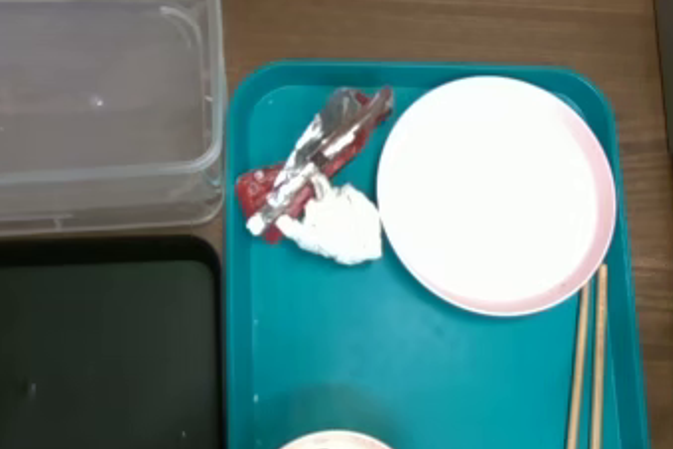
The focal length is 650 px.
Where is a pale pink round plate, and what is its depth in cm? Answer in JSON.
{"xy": [495, 169], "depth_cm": 50.4}
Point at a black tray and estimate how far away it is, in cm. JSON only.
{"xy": [0, 368], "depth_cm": 43.1}
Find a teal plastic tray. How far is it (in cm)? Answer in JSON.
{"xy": [358, 356], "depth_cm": 47.1}
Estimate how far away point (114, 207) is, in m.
0.416
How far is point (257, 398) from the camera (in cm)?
45.5
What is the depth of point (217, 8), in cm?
38.8
